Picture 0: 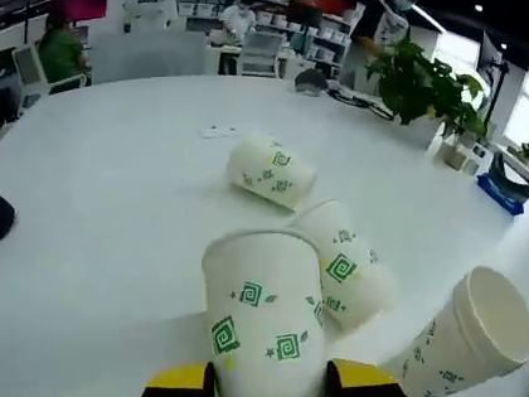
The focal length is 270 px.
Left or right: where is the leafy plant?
Right
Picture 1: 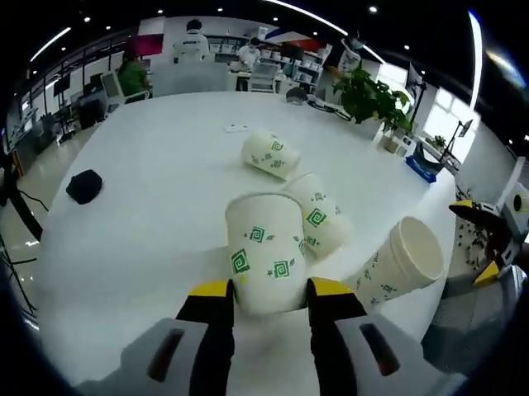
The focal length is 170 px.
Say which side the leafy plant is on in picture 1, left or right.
Right
